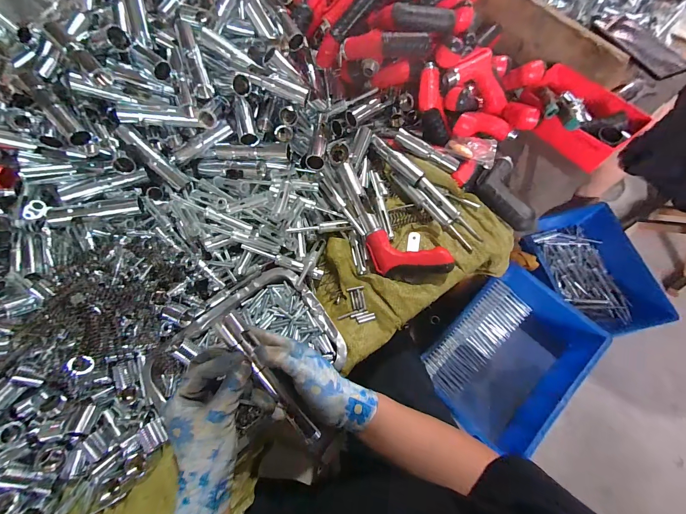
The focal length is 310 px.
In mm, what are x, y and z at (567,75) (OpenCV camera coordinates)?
(413, -334, 566)

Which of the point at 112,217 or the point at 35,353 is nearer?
the point at 35,353

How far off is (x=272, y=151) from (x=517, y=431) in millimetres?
876

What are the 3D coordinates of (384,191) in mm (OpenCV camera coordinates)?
(73, -116, 541)

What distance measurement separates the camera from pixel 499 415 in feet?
2.655

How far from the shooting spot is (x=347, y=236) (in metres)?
0.514

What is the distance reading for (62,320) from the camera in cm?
39.6

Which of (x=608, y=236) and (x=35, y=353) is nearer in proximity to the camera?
(x=35, y=353)

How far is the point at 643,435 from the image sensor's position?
37.18 inches

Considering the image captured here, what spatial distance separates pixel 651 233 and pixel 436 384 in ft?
3.517

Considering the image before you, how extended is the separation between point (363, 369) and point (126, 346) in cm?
40.7

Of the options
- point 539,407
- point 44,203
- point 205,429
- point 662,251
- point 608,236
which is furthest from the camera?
point 662,251

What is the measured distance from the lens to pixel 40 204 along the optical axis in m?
0.447

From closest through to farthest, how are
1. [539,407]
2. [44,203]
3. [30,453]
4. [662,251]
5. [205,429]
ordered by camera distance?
[205,429], [30,453], [44,203], [539,407], [662,251]

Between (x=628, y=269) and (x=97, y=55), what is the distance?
4.676ft

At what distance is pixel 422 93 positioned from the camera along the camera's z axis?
19.66 inches

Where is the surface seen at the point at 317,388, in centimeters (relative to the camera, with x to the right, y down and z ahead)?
(-2.7, 13.6, 31.9)

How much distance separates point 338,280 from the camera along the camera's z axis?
1.603 feet

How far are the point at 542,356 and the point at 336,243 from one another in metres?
0.742

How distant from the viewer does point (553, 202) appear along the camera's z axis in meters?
0.553

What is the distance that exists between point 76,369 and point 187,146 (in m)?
0.364

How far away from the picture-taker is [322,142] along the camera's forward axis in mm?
496
